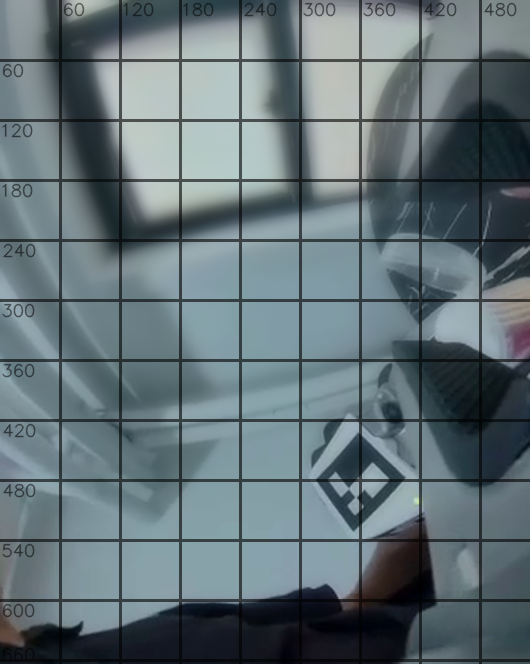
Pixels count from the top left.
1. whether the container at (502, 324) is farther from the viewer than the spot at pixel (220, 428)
No
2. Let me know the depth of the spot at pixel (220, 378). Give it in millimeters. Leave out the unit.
1252
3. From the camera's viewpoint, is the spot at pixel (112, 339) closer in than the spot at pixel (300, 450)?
Yes
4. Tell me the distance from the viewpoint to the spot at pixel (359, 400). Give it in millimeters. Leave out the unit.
1205
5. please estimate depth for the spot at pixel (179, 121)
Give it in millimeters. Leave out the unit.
732
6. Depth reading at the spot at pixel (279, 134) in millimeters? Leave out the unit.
833
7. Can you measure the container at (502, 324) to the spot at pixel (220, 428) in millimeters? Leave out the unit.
1225
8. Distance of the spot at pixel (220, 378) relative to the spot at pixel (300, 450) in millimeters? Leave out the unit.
603
